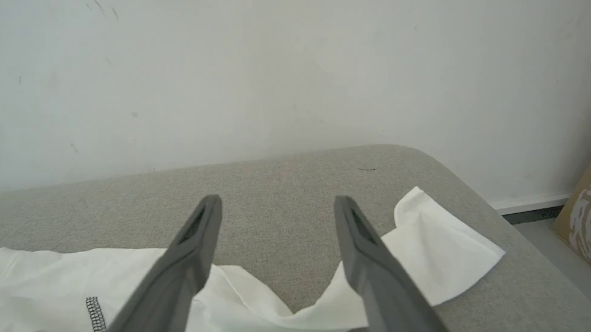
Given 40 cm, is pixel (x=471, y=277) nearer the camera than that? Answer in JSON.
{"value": true}
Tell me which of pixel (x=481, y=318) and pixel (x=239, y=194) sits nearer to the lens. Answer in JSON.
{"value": "pixel (x=481, y=318)"}
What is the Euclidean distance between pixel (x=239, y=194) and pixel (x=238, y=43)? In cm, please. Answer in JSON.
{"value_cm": 23.5}
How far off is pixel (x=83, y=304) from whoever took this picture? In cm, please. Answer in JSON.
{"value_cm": 20.9}
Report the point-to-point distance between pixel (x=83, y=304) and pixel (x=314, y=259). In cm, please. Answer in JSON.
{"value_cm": 18.2}
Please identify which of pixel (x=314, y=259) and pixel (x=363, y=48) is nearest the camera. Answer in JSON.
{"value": "pixel (x=314, y=259)"}
